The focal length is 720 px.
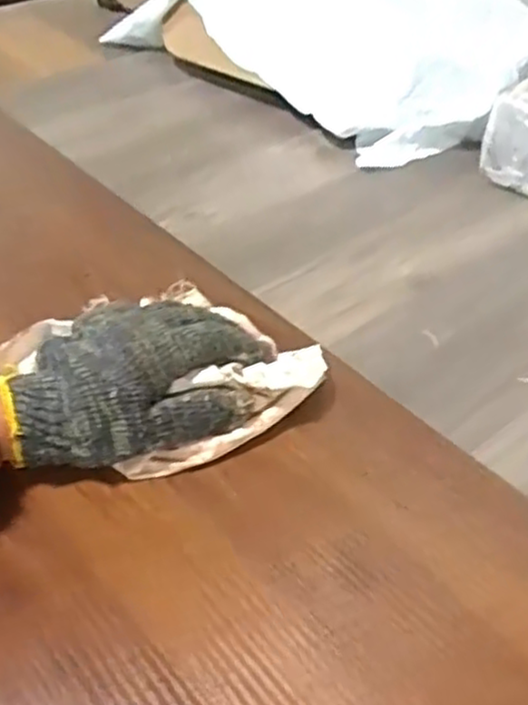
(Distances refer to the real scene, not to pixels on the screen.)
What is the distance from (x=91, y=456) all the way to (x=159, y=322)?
0.083 meters

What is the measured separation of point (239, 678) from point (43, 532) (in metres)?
0.132

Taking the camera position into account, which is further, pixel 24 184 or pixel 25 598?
pixel 24 184

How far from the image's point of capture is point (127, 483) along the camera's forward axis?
1.301 feet

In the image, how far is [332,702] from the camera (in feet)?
0.975

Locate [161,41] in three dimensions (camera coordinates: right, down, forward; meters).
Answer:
(-0.147, -0.448, 1.167)

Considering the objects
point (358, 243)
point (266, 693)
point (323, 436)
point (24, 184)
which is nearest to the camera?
point (266, 693)

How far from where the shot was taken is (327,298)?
73.3cm

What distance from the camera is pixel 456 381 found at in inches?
24.98

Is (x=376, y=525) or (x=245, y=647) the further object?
(x=376, y=525)

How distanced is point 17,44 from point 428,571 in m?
1.121

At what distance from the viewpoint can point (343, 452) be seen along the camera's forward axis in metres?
0.411

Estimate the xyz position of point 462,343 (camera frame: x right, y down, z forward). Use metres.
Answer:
(0.185, -0.006, 0.666)

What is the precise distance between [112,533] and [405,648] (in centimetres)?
16.1

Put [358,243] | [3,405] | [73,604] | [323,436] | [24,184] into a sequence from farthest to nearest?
[358,243] > [24,184] > [323,436] > [3,405] > [73,604]

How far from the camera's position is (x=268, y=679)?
1.006ft

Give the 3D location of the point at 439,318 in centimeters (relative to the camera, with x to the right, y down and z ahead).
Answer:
(16.9, -3.0, 69.4)

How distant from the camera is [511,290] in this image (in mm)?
727

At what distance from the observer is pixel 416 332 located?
0.680 m

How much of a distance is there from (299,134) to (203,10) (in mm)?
256

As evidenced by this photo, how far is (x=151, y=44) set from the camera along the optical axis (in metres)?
1.173

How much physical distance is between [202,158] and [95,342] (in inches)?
22.49

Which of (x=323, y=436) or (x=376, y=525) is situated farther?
(x=323, y=436)
